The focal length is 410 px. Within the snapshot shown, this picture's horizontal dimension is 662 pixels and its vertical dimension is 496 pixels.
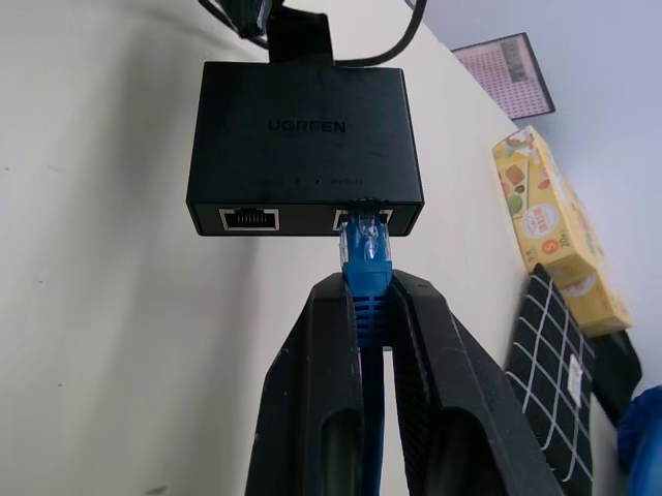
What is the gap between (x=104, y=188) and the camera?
0.569 feet

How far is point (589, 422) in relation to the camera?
33.0cm

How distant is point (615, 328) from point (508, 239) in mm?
135

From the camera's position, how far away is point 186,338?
171 mm

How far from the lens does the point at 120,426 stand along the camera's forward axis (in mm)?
142

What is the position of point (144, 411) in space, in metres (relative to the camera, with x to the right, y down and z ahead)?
(-0.067, 0.060, 0.149)

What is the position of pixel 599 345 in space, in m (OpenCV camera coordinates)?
(0.287, 0.103, 0.425)

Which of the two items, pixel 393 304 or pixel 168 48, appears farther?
pixel 168 48

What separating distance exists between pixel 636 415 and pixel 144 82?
480mm

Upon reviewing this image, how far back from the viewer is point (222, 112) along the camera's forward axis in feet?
0.374

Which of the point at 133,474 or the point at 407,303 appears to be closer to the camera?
the point at 407,303

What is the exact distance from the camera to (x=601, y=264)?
1.431 ft

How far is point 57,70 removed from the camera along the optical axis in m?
0.180

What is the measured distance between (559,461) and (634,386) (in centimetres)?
24.5

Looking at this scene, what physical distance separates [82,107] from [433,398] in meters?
0.194

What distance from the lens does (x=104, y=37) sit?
205mm

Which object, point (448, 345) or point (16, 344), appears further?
point (16, 344)

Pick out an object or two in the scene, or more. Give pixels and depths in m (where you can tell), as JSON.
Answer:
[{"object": "small black box", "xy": [303, 144], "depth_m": 0.111}, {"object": "blue Ethernet cable", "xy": [364, 257]}]
